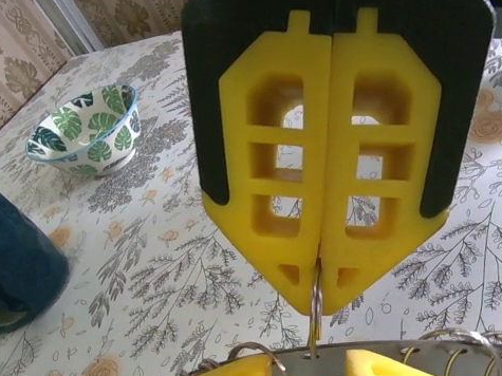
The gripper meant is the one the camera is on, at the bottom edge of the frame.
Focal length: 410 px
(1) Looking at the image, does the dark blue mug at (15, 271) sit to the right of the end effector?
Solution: No
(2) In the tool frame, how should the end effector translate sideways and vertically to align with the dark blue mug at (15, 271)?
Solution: Aligning the claw with the dark blue mug at (15, 271) in the gripper's frame takes 8.3 in left and 3.5 in down.
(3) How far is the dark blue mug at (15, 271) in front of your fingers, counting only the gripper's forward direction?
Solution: Measured along the approach axis, the fingertips are short of the dark blue mug at (15, 271) by 7.1 in.
